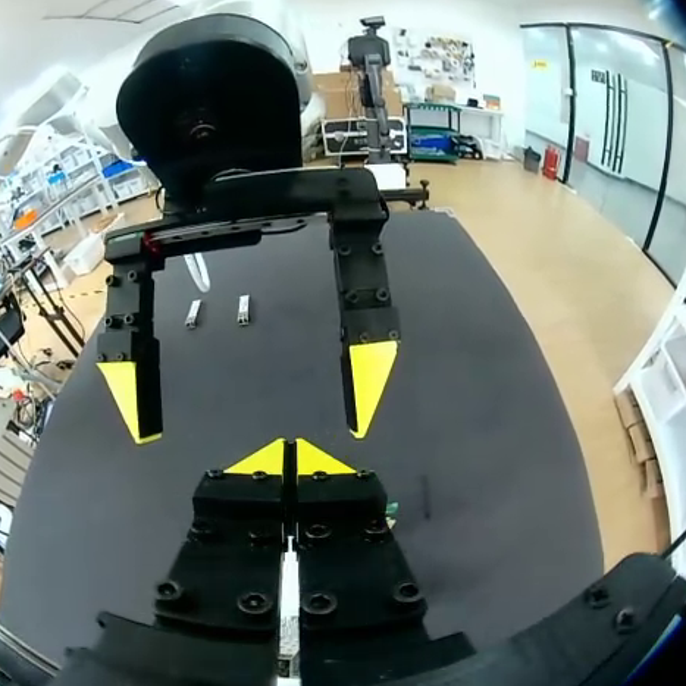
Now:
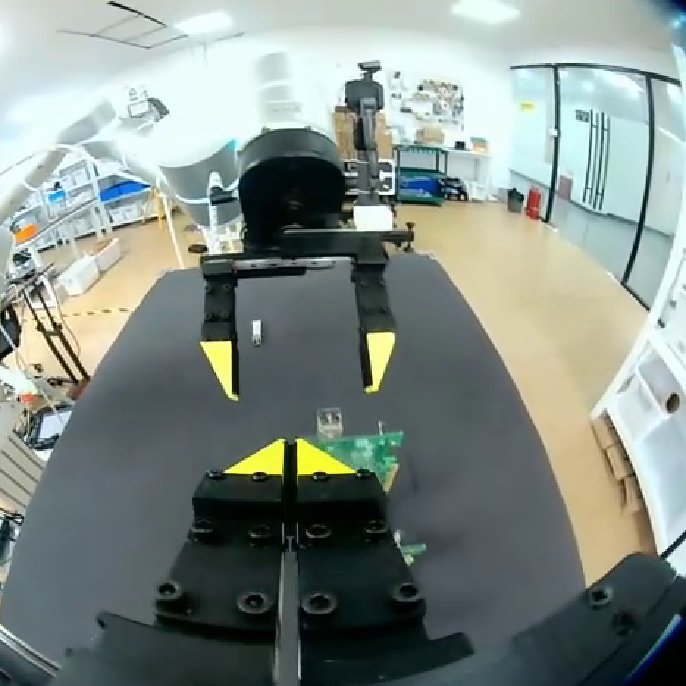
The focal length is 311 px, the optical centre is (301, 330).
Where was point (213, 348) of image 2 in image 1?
[112, 371]
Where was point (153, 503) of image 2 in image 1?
[125, 517]
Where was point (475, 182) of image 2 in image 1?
[489, 140]
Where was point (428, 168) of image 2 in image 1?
[440, 125]
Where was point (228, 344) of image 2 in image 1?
[129, 365]
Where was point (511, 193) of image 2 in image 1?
[527, 152]
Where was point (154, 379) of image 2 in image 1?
hidden
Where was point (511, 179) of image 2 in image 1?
[527, 138]
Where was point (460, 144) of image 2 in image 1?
[473, 102]
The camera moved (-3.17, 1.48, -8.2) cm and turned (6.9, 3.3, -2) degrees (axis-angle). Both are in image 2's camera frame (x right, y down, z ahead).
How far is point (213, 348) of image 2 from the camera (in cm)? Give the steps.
Match in image 1: (112, 371)
Lens distortion: too large to triangulate
Depth by eye: about 19.2 cm
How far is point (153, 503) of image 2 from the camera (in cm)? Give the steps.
Match in image 1: (125, 517)
Lens distortion: too large to triangulate
Depth by eye: about 28.6 cm
